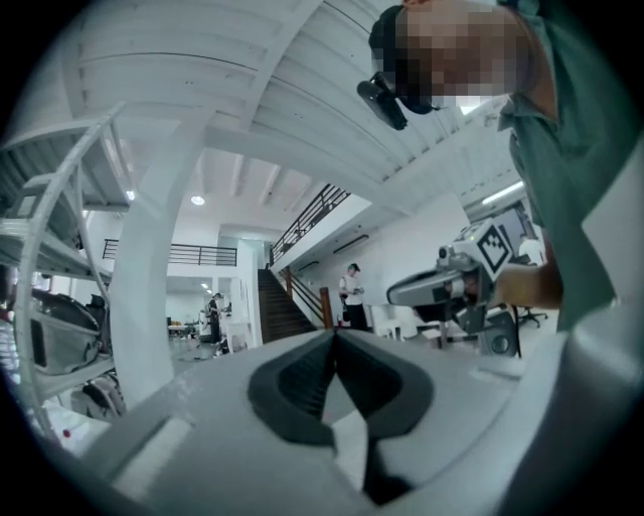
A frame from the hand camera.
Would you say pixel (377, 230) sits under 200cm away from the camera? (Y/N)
N
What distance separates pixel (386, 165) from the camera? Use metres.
1.973m
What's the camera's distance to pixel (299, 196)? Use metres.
6.626m
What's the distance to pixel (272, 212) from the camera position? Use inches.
270.8in
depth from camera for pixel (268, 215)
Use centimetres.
674.2cm
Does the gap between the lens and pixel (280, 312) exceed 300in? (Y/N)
N
